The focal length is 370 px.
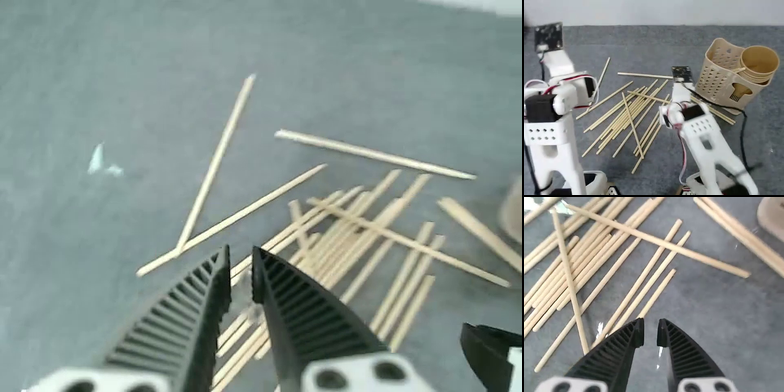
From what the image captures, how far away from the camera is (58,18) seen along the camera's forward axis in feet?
0.94

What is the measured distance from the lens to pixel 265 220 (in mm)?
301

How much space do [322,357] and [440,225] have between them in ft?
0.95

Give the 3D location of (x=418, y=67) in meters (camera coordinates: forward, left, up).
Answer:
(0.336, -0.148, 0.112)

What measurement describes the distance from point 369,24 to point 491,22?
0.13 metres

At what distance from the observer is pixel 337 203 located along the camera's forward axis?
31.1cm

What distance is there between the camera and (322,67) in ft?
1.05

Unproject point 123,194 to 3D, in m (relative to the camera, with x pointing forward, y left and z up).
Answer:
(0.285, 0.101, -0.001)

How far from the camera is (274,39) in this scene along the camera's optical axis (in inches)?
12.36

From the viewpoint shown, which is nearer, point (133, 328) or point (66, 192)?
point (133, 328)

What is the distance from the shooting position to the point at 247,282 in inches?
11.55

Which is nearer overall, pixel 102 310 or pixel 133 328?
pixel 133 328

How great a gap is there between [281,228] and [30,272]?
0.19m

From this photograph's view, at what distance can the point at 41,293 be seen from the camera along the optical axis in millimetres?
275

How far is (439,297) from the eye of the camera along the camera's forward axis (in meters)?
0.32

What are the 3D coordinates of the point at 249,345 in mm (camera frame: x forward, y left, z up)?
(290, 4, -119)

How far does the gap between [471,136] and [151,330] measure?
13.67 inches

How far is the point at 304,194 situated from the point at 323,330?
0.730 feet

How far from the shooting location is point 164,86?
0.969 ft

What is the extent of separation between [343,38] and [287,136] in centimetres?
10.2
